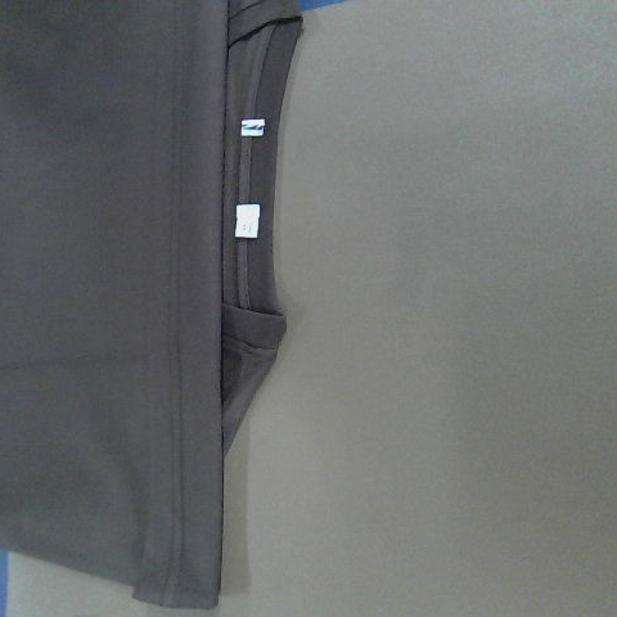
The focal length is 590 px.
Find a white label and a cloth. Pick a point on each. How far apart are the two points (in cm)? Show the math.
White label: at (247, 211), depth ≈ 32.9 cm
Cloth: at (75, 321), depth ≈ 37.1 cm
Difference across the image ≈ 12.3 cm
Depth difference = 37.1 - 32.9 = 4.2 cm
Straight-line distance = sqrt(difference across the image^2 + depth difference^2) = sqrt(12.3^2 + 4.2^2) = 13.0 cm
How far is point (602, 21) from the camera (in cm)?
26.9
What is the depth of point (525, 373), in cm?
26.6
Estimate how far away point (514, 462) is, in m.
0.264
